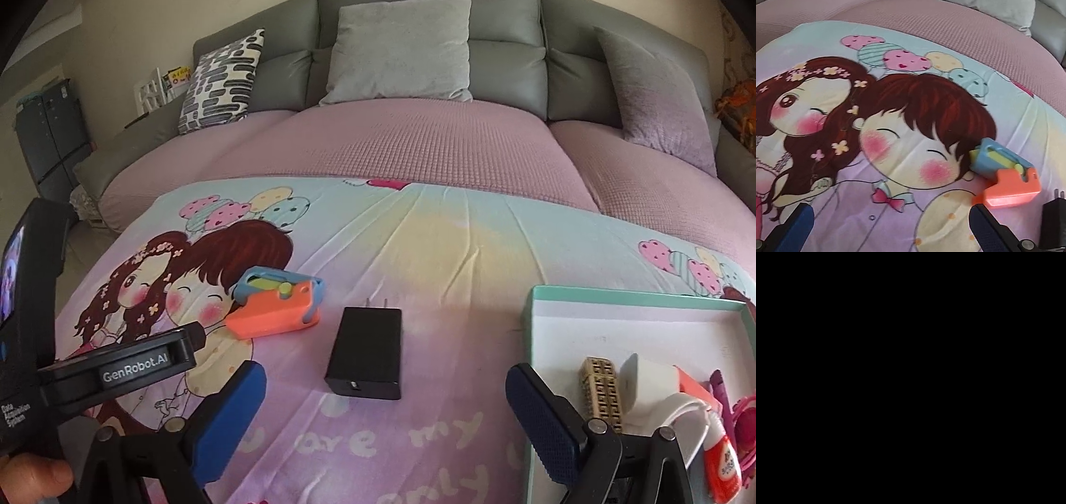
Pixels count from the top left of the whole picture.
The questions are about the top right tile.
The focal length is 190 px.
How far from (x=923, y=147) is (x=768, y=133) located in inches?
5.82

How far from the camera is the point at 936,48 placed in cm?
28.8

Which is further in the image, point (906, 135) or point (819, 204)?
point (906, 135)

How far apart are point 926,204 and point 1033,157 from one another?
13.9 centimetres

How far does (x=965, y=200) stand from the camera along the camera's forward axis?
140 millimetres

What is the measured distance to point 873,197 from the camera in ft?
0.426

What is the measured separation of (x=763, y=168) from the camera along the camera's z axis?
0.120 m

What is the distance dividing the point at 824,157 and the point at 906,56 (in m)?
0.173

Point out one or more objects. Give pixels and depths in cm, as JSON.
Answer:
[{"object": "toy", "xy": [1005, 179], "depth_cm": 13.6}]

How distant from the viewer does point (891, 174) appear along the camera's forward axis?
0.468 feet

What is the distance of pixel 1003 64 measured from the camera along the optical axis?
32.8cm

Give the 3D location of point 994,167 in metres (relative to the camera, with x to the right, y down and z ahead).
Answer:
(0.071, 0.032, 0.143)

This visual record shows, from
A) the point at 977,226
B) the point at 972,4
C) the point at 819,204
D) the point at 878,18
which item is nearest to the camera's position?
the point at 977,226

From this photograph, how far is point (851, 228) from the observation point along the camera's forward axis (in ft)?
0.368

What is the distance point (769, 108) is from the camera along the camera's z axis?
6.17 inches

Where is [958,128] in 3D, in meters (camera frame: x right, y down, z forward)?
(0.047, 0.002, 0.181)

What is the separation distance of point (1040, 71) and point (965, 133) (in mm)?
350

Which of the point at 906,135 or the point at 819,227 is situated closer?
the point at 819,227
